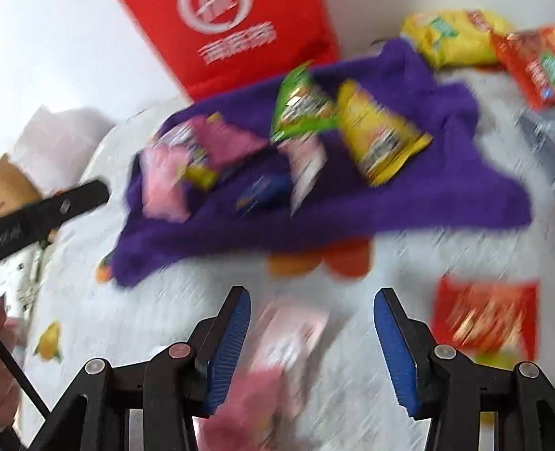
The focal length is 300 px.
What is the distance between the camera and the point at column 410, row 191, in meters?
0.183 meters from the camera.
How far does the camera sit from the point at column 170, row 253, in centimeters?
Roughly 26.2 centimeters.
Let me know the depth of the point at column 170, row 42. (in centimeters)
Its depth is about 31.0 centimeters.
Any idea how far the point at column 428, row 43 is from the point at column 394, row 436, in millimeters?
Best guess: 391 millimeters.
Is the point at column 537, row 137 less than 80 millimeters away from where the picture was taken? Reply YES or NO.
NO.
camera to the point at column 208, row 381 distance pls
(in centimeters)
Estimated at 7.2 centimeters.
